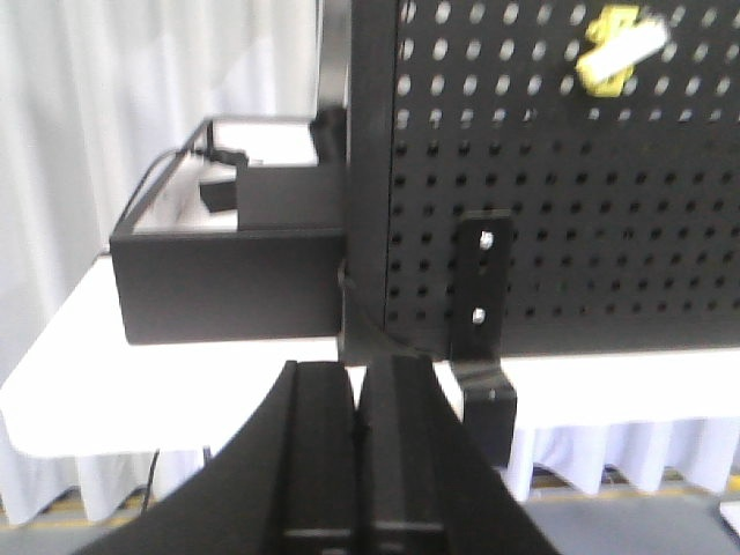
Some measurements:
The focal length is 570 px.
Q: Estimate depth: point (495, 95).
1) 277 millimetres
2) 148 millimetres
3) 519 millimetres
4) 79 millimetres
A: 1) 277 millimetres
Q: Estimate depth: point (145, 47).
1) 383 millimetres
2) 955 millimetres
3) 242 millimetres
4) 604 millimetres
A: 2) 955 millimetres
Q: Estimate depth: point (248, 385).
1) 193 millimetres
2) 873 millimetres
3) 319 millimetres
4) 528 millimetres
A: 3) 319 millimetres
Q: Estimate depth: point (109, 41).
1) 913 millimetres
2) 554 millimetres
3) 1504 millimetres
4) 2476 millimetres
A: 1) 913 millimetres
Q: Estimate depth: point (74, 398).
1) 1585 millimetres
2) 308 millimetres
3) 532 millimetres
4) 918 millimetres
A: 2) 308 millimetres
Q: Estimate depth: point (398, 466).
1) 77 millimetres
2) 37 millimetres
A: 1) 77 millimetres
